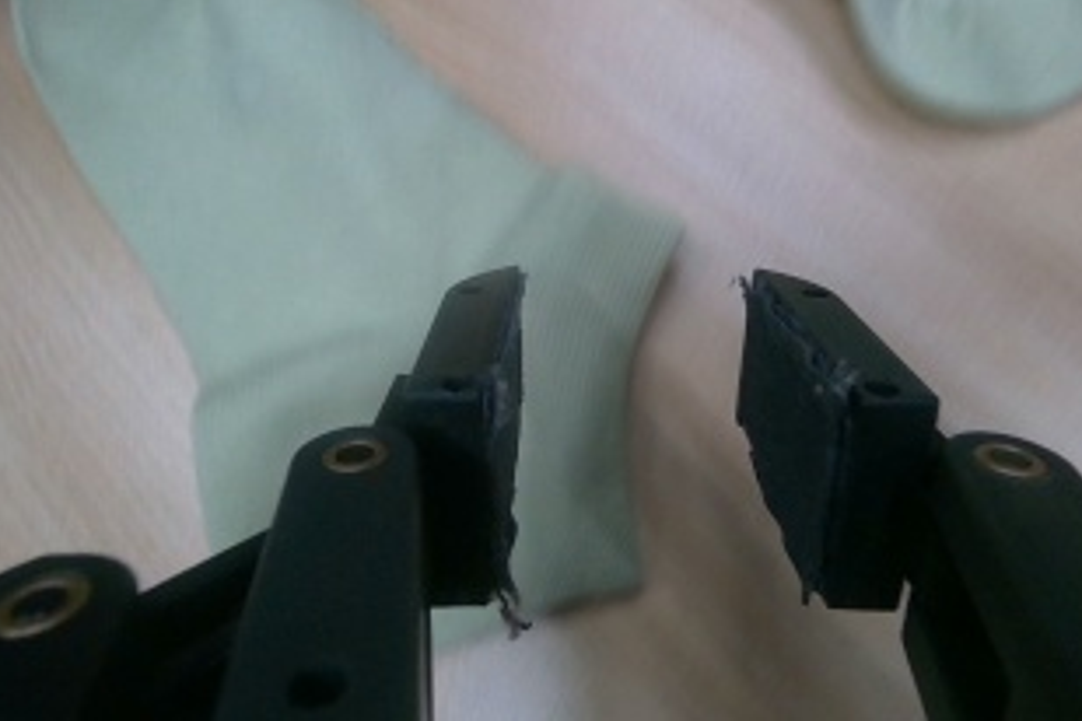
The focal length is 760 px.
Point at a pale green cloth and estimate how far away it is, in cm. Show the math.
Location: (316, 190)
Endpoints: (197, 437), (443, 88)
Apparent size = sqrt((443 - 197)^2 + (437 - 88)^2) = 427 px
True size ≈ 8.7 cm
Distance = focal length * true size / apparent size = 760 * 8.7 / 427 = 15.5 cm
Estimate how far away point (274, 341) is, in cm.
14.4
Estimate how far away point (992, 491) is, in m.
0.064
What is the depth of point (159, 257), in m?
0.157
